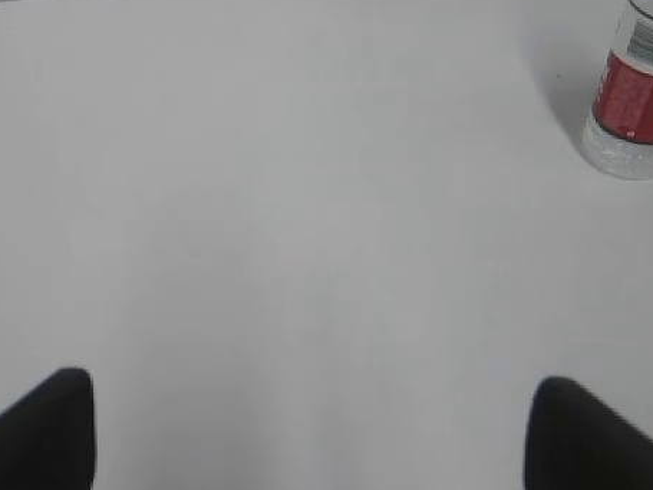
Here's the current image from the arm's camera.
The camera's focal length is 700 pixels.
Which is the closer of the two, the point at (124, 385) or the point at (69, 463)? point at (69, 463)
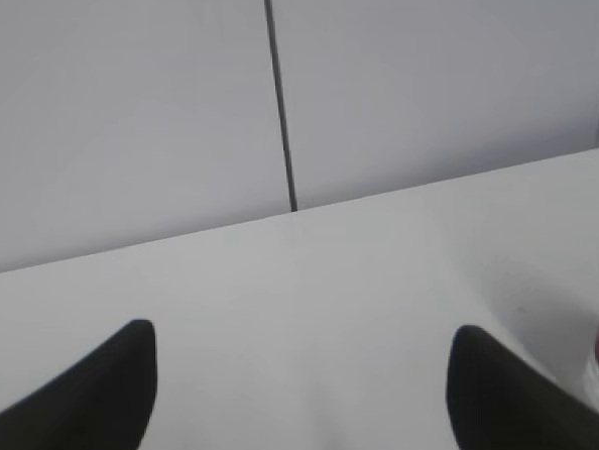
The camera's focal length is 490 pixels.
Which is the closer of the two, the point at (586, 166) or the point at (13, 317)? point at (13, 317)
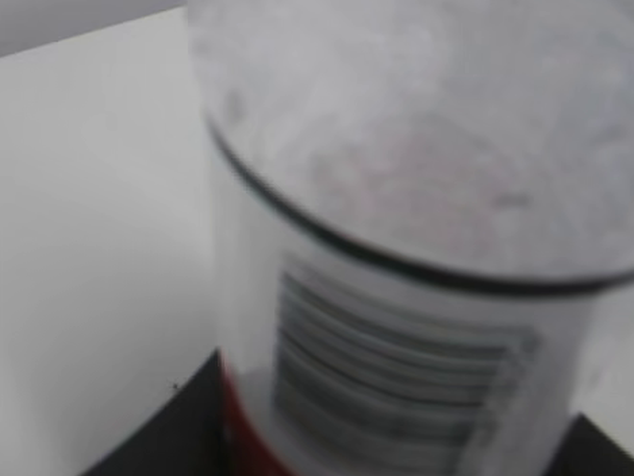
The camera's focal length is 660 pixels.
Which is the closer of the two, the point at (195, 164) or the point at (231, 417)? point at (231, 417)
